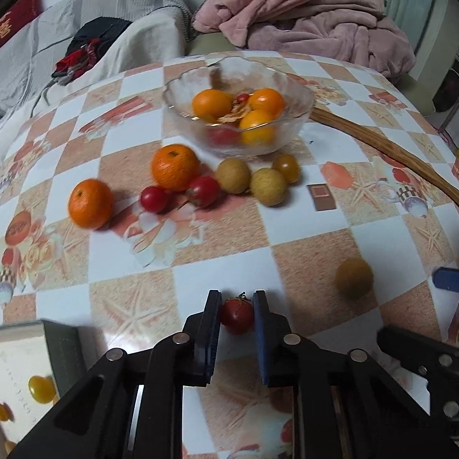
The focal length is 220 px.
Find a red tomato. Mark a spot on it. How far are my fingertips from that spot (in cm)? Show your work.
Where the fingertips would meet: pixel (236, 297), depth ≈ 13.1 cm
Red tomato: pixel (236, 313), depth ≈ 10.5 cm
Forward = object depth − fingertip depth = 10.5 − 13.1 = -2.6 cm
Right of the fingertips ≈ 0.0 cm
Down from the fingertips ≈ 0.1 cm
Total distance = √(forward² + right² + down²) = √((-2.6)² + 0.0² + 0.1²) = 2.6 cm
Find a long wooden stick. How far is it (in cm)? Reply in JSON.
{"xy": [320, 115], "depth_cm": 19.6}
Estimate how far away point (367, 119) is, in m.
0.216
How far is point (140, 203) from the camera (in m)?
0.140
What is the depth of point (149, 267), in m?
0.135
